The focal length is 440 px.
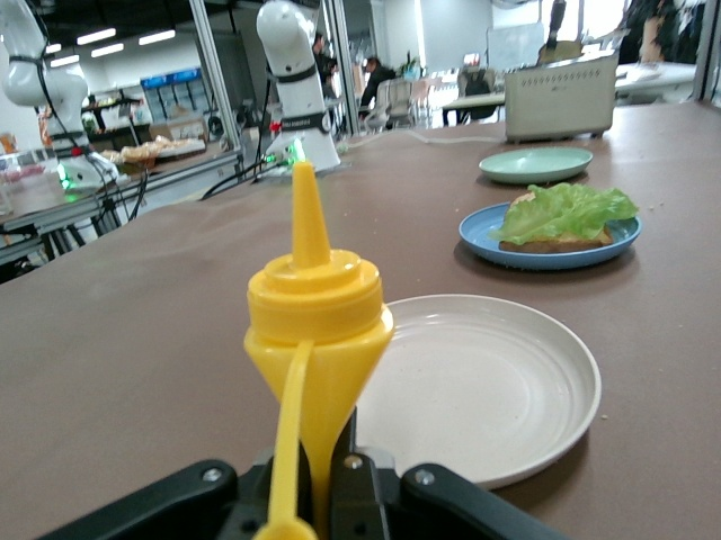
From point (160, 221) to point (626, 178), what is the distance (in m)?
0.876

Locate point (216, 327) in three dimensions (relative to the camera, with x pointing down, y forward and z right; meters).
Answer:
(0.058, 0.446, -0.150)

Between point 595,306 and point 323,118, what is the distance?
2.916 feet

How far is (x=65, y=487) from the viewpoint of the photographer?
27.7cm

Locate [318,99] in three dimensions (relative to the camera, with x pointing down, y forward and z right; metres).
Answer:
(-0.430, 1.083, -0.112)

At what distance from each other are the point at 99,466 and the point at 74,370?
0.155m

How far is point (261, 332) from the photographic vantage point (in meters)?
0.122

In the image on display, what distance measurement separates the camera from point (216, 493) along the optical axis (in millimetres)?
105

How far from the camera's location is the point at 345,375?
0.398 ft

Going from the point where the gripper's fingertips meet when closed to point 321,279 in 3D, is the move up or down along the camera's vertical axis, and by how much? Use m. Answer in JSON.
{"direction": "up", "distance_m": 0.058}

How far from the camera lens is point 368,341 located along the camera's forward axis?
0.124m

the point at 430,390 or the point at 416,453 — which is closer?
the point at 416,453

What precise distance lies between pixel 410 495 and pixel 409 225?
565 mm

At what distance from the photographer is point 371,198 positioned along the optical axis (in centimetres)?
82.7

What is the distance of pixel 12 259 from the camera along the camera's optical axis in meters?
1.314

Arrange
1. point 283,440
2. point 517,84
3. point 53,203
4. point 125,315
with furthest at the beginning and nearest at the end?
1. point 53,203
2. point 517,84
3. point 125,315
4. point 283,440

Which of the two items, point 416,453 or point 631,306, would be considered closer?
point 416,453

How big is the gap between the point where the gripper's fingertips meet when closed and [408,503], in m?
0.062

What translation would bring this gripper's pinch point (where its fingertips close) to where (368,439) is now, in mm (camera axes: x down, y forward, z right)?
(45, 107, 14)

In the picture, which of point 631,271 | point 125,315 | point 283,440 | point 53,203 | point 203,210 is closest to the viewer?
point 283,440

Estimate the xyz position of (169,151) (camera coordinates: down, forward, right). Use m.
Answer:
(-0.557, 1.999, -0.893)

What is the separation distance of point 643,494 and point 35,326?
607 millimetres

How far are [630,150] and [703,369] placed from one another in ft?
2.477

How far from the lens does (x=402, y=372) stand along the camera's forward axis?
32.8cm

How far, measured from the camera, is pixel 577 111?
106.5 centimetres

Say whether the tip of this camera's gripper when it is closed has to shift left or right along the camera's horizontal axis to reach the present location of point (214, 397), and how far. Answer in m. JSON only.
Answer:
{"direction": "left", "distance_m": 0.106}

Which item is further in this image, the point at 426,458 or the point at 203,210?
the point at 203,210
